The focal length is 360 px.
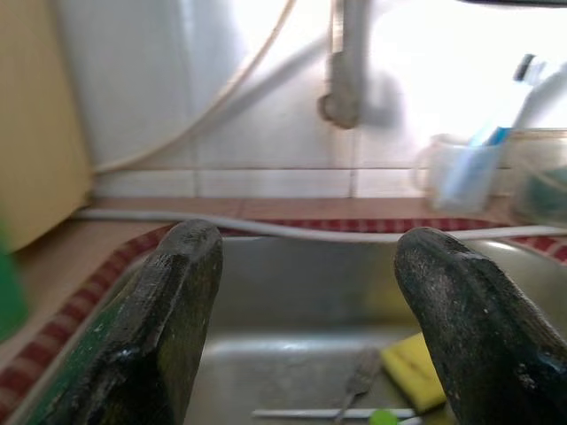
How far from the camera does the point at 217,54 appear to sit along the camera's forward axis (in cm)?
37.7

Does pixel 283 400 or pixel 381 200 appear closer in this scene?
pixel 283 400

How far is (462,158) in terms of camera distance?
357mm

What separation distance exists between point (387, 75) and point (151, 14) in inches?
10.08

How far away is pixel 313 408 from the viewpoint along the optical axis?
0.35 metres

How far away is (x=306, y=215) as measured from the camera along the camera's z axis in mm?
396

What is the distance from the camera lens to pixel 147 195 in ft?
1.43

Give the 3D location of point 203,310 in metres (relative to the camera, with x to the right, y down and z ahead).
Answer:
(-0.020, 0.024, 0.085)

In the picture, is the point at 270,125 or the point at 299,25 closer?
the point at 299,25

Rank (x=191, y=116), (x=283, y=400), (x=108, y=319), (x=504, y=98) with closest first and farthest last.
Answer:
1. (x=108, y=319)
2. (x=504, y=98)
3. (x=283, y=400)
4. (x=191, y=116)

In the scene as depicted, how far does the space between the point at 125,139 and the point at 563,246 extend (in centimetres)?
46.5

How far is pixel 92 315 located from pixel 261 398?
19.7 cm

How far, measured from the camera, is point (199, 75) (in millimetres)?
385

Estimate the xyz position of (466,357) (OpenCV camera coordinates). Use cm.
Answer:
(3.6, 2.9, 7.0)

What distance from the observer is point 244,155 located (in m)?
0.42

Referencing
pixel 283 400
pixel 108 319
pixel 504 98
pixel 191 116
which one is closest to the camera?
pixel 108 319

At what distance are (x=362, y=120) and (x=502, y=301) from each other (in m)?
0.37

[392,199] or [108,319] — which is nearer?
[108,319]

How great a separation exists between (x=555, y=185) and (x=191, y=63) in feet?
1.24

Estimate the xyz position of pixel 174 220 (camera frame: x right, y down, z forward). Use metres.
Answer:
(-0.117, 0.009, 0.372)

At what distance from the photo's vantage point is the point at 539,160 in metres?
0.33

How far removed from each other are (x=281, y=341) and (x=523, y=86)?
1.153ft

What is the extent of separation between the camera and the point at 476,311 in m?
0.07
